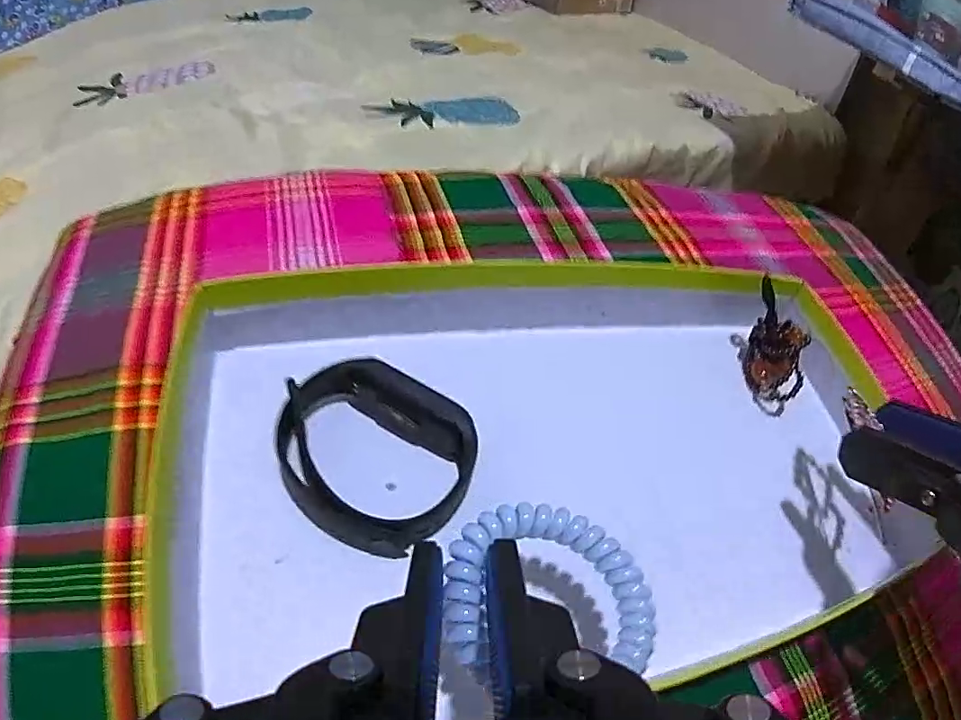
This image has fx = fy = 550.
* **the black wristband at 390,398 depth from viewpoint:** 17.8 centimetres
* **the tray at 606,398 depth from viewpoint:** 21.0 centimetres
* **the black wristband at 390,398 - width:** 6.4 centimetres
